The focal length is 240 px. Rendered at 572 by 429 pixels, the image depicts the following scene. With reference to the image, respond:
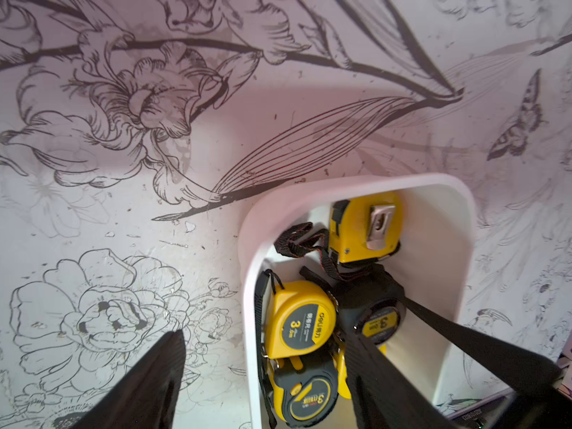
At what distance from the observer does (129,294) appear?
0.524 ft

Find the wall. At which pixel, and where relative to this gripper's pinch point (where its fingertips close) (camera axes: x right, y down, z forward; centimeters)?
[250,282], offset (-0.9, -2.0, 1.4)

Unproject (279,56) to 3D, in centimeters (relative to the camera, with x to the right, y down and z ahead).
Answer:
(-0.5, -9.6, 15.4)

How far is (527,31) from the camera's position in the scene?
0.752 feet

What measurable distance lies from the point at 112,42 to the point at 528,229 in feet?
1.514

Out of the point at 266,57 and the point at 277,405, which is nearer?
the point at 266,57

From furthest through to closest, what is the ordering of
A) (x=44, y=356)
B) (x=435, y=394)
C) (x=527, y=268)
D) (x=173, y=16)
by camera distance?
(x=527, y=268), (x=435, y=394), (x=44, y=356), (x=173, y=16)

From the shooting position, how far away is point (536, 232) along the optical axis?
0.340 metres

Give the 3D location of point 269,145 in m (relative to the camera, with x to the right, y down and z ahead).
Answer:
(-0.012, -0.046, 0.168)

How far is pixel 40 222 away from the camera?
12.9 cm

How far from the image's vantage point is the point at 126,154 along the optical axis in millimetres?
136

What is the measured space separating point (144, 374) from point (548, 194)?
1.474 ft

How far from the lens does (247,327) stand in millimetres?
123

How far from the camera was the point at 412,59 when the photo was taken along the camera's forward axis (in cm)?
19.2

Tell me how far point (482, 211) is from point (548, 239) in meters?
0.165

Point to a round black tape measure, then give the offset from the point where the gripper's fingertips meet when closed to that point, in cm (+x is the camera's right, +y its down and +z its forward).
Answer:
(378,323), offset (8.0, 3.2, 10.3)

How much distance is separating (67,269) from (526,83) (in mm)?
412

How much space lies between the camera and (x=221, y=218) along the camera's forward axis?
170mm

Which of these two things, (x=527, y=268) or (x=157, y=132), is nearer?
(x=157, y=132)
